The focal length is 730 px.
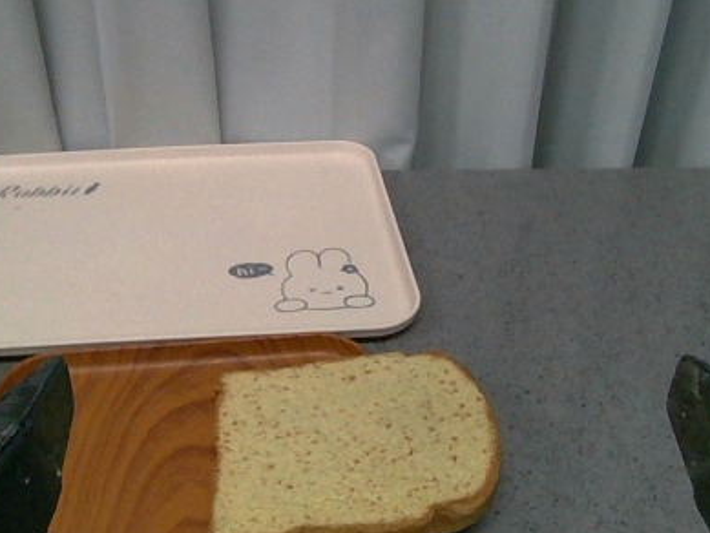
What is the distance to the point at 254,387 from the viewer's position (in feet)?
1.344

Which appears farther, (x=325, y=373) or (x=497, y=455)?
(x=325, y=373)

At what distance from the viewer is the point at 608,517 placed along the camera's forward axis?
0.379 m

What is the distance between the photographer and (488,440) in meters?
0.367

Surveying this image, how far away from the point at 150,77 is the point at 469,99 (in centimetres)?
28.5

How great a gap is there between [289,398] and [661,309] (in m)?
0.274

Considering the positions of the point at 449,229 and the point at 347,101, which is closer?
the point at 449,229

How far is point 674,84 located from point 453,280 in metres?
0.315

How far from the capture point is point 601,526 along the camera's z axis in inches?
14.70

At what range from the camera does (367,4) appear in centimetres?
59.4

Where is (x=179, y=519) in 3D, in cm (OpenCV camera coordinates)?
(-8.7, 12.4, 36.2)

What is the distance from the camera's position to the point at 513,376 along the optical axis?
457 mm

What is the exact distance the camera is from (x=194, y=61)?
23.74 inches

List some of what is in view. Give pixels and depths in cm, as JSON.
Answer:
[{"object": "slice", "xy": [347, 459], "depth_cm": 36.3}]

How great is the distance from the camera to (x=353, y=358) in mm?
418

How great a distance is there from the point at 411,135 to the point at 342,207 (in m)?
0.119

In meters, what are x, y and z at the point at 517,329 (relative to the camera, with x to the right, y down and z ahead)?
(0.106, 0.041, 0.494)

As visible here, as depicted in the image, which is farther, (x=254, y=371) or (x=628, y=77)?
(x=628, y=77)
